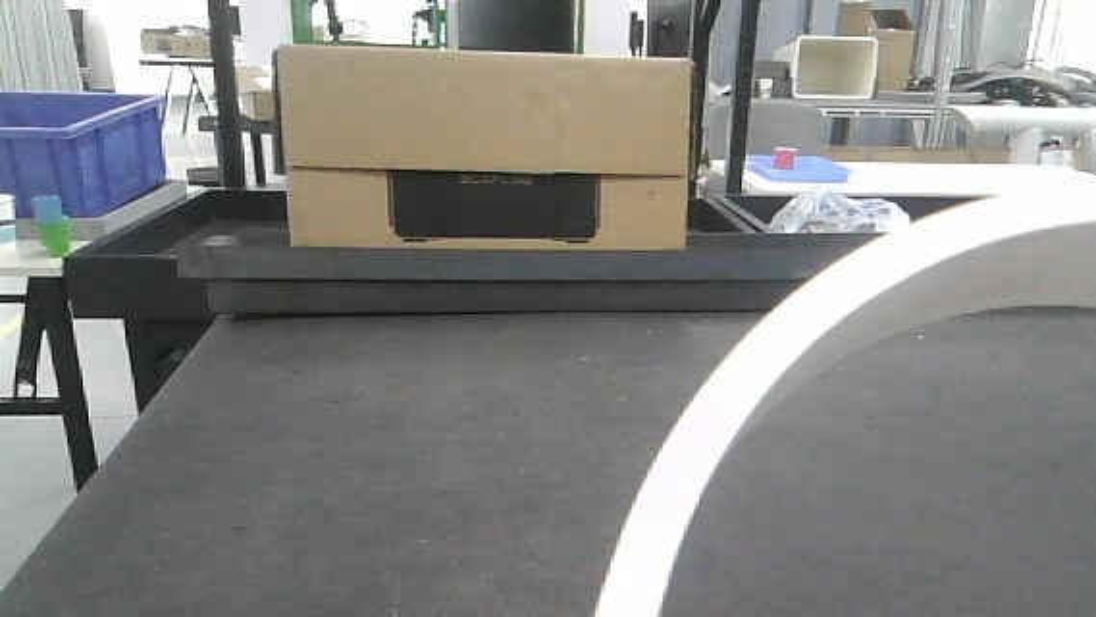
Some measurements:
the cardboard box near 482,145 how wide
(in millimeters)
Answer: Maybe 209 mm.
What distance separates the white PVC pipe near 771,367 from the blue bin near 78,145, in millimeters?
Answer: approx 1716 mm
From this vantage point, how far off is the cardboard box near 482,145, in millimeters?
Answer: It's 1057 mm away.
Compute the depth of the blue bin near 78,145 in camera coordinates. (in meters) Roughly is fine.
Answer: Around 1.55 m.
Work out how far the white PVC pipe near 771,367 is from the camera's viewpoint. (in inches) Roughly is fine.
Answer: Roughly 5 in from the viewpoint.
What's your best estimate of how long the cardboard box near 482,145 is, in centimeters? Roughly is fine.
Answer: It measures roughly 44 cm.
